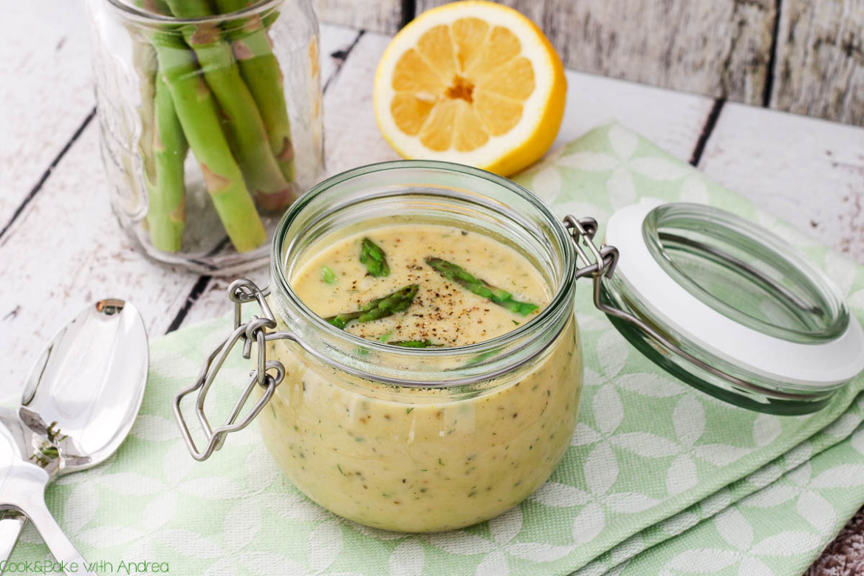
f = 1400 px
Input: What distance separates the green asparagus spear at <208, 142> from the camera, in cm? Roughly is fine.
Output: ~50 cm
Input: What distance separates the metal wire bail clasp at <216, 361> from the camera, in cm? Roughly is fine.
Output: ~41 cm
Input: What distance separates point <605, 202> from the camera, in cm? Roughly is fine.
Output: ~56 cm
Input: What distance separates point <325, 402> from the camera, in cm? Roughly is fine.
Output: ~40 cm
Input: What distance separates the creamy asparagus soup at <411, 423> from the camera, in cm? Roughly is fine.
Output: ~39 cm
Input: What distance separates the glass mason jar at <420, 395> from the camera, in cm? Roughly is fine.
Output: ~39 cm
